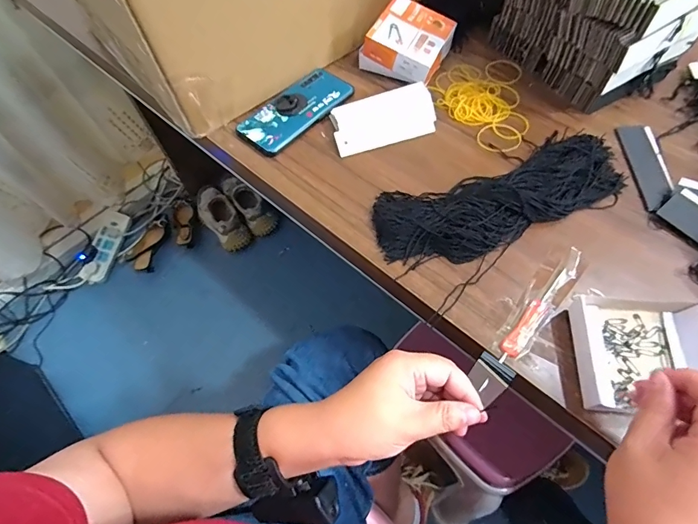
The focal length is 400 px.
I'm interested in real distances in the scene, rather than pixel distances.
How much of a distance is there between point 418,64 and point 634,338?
40.5 cm

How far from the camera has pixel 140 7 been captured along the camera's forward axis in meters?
0.39

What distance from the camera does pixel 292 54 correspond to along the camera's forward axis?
0.53 m

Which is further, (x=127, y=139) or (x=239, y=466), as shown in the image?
(x=127, y=139)

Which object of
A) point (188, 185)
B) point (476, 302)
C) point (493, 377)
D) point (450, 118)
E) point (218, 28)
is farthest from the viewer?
point (188, 185)

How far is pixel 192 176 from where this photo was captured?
4.687 feet

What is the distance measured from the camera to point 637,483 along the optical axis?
0.821 feet

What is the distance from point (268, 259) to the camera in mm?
1291

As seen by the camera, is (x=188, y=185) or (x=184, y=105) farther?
(x=188, y=185)

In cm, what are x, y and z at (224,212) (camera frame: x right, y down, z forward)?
(-40.2, -16.0, 128.6)

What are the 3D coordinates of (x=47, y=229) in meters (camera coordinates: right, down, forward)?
(-0.923, -0.101, 1.226)

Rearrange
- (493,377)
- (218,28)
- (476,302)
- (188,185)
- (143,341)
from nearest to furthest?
(493,377), (476,302), (218,28), (143,341), (188,185)

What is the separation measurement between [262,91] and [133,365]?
97.3 centimetres

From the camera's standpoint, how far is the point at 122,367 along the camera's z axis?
1.17 metres

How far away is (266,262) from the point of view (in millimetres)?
1287

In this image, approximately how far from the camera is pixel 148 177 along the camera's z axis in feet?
4.71

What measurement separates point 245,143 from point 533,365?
42.0cm

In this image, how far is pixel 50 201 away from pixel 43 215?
49 millimetres

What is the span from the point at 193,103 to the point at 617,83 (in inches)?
19.87

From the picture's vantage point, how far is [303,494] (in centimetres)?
31.9

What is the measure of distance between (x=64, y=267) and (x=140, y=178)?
15.24 inches

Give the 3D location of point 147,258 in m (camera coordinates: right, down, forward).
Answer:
(-0.639, -0.013, 1.268)

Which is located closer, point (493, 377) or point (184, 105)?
point (493, 377)
